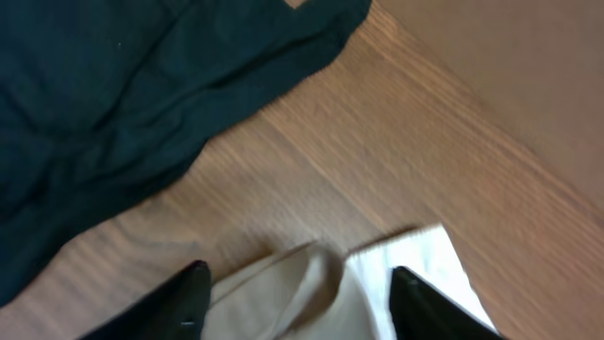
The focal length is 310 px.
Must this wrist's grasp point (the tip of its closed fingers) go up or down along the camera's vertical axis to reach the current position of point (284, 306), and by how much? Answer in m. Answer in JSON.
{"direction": "down", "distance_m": 0.048}

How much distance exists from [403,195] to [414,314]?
0.166m

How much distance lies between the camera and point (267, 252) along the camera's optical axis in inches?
7.75

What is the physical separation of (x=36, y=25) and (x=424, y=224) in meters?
0.277

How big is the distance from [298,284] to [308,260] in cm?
1.7

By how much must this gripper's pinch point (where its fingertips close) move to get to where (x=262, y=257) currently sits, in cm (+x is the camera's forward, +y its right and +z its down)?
(10.0, -2.5, 2.1)

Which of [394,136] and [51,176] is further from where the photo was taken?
[394,136]

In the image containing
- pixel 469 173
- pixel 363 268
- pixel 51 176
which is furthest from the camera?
pixel 469 173

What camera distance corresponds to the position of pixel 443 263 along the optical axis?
0.225m

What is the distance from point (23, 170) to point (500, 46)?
0.354 metres

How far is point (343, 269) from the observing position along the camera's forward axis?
0.203 m

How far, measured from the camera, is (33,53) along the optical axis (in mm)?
167

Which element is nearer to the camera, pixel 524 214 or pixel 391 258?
pixel 391 258

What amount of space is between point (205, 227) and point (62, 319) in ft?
0.278

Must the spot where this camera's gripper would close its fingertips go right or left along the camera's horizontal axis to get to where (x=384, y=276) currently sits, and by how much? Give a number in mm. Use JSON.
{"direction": "right", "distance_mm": 57}

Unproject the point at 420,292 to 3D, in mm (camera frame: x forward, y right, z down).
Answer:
(75, 29, 30)

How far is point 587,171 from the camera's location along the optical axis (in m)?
0.264

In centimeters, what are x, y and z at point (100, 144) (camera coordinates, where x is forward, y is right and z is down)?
(17.5, -11.7, -1.6)

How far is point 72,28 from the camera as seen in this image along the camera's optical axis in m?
0.177

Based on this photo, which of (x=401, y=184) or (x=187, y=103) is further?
(x=401, y=184)

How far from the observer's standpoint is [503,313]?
0.740 feet

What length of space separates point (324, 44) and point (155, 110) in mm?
139

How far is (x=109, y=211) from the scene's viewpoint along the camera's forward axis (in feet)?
0.563

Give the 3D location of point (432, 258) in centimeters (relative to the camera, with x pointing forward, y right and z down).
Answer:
(22.5, 9.5, 6.4)

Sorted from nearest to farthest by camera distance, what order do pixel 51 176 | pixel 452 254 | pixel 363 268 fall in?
pixel 51 176 → pixel 363 268 → pixel 452 254

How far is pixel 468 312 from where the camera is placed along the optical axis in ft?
0.719

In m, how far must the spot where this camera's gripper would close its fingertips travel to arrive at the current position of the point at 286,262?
0.105
